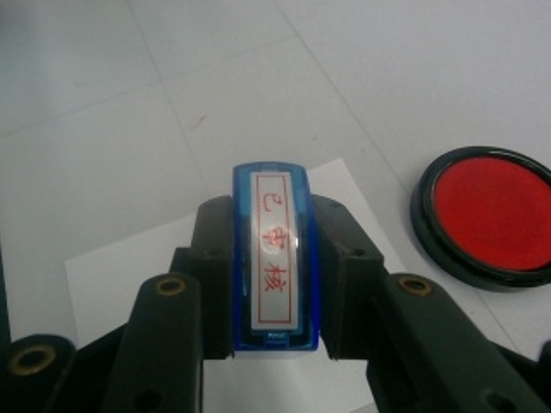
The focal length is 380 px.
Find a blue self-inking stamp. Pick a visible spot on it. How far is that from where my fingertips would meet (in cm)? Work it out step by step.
Where the fingertips would meet: at (264, 227), depth ≈ 11.2 cm
Blue self-inking stamp: at (274, 252), depth ≈ 8.8 cm
Forward = object depth - fingertip depth = 8.8 - 11.2 = -2.4 cm
Right of the fingertips ≈ 0.0 cm
Down from the fingertips ≈ 0.4 cm
Distance = √(forward² + right² + down²) = √((-2.4)² + 0.0² + 0.4²) = 2.4 cm
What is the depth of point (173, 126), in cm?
21.4
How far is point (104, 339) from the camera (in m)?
0.07
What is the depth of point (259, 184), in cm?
9.6
